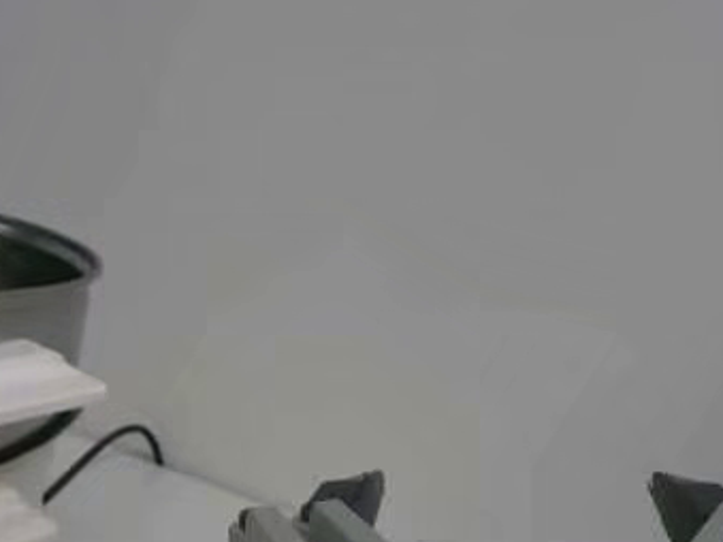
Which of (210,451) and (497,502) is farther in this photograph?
(210,451)

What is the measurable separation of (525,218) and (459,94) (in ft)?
0.355

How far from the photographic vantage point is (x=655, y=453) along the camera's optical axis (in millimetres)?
489

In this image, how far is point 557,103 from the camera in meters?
0.510

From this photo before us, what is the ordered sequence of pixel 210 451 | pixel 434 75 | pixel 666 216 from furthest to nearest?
pixel 210 451, pixel 434 75, pixel 666 216

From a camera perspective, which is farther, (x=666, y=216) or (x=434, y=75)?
(x=434, y=75)

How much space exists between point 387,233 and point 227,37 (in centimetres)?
21.6

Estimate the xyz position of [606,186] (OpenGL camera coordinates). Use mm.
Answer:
(180, 63, -496)

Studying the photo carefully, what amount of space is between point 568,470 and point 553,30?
1.091 feet

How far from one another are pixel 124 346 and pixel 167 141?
191 mm

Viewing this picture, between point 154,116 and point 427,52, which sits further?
point 154,116

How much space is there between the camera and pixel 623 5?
487mm

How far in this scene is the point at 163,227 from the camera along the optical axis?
66.3 centimetres

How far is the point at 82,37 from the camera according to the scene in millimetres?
688

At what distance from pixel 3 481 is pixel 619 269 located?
0.393 metres

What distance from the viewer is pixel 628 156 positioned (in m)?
0.489

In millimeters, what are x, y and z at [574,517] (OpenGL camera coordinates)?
(166, -193, -516)

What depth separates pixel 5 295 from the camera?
0.954 ft

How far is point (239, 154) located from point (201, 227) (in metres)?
0.073

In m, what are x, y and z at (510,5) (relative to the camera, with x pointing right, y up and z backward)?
(0.112, 0.198, -0.523)

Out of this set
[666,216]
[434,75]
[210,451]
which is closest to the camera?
[666,216]

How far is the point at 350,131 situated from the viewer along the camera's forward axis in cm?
58.3

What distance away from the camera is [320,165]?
1.954ft
